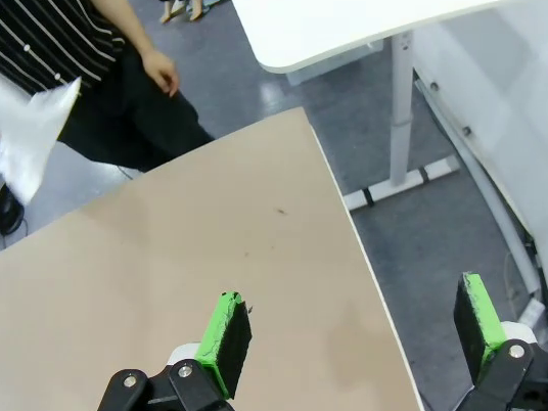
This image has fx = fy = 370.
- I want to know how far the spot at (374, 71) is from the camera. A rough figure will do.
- 167 cm.
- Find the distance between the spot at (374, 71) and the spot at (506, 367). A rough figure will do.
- 179 cm.
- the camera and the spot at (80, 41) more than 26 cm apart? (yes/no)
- Yes.
